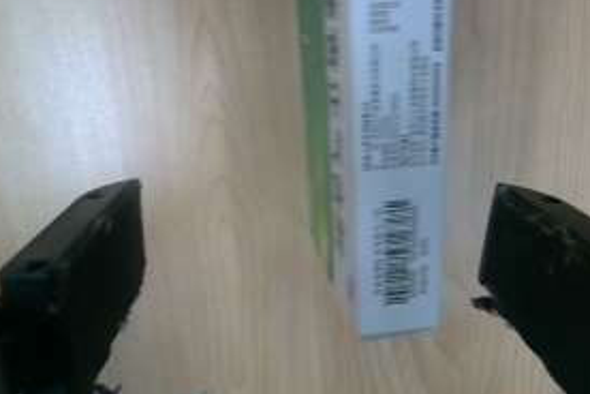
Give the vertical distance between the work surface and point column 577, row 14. It's 0.0 centimetres up.
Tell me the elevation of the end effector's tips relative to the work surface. The tips are 12.2 centimetres up.
